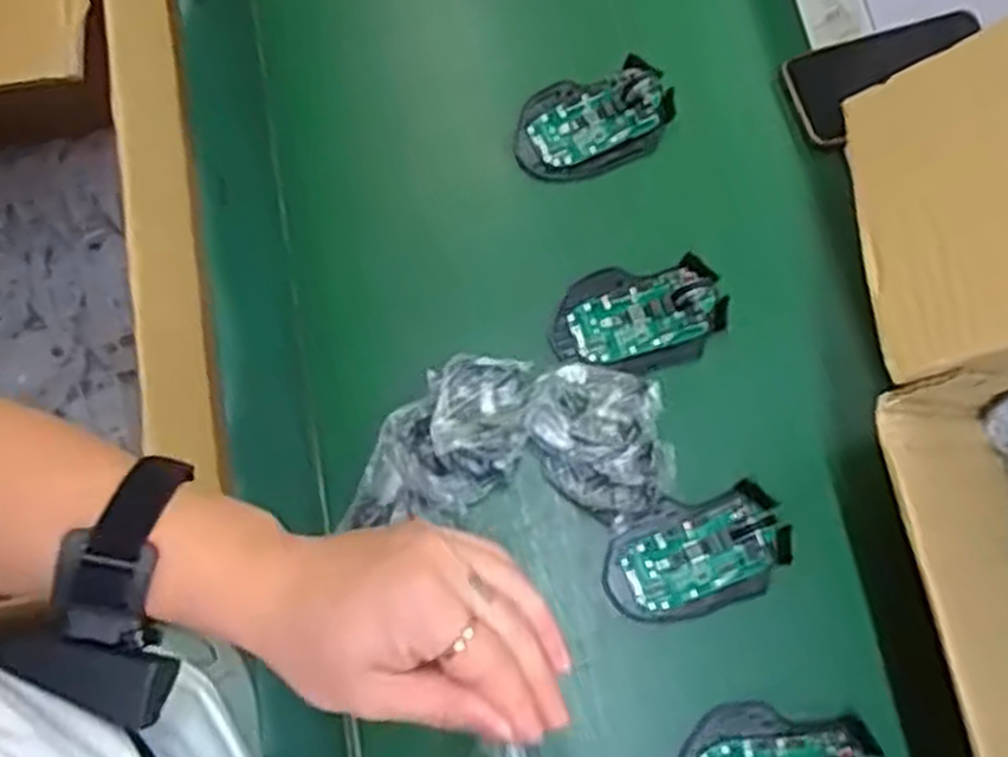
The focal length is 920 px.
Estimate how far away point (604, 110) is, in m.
0.64
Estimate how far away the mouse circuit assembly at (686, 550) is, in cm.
57.3
